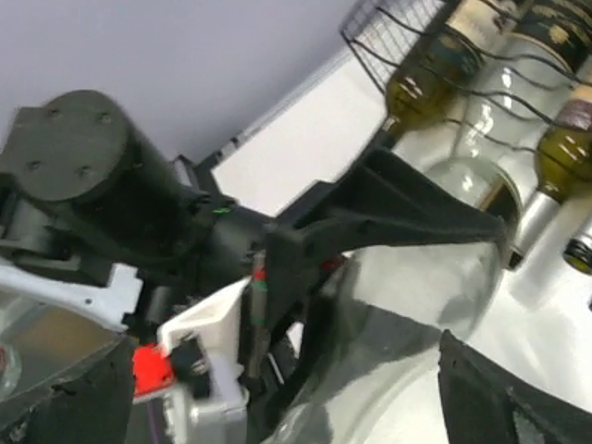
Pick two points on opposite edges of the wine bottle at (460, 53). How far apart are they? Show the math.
Real size ≈ 6.9 cm
Edges: (426, 29), (479, 67)
Apparent size = √((479 - 426)² + (67 - 29)²) = 65 px
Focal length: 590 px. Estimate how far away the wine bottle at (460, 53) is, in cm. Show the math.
Depth = focal length · real size / apparent size = 590 · 6.9 / 65 = 62.6 cm
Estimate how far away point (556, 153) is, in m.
0.498
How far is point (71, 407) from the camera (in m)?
0.104
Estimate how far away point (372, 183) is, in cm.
29.4
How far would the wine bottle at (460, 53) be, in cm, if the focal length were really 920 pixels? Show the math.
Depth = focal length · real size / apparent size = 920 · 6.9 / 65 = 97.7 cm
